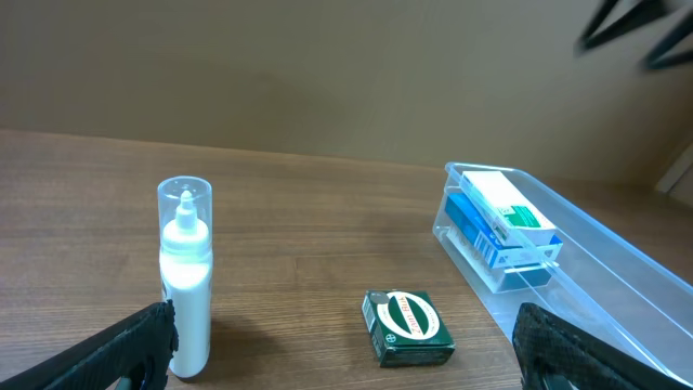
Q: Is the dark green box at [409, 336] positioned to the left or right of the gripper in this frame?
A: Right, as far as I can tell.
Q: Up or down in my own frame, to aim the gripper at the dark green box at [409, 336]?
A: You'd move down.
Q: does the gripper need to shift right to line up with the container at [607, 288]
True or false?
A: true
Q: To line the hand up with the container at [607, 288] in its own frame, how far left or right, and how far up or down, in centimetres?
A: It's 27.7cm right and 17.9cm down.
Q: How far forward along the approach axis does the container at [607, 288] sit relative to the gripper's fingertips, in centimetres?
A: 21.9cm.
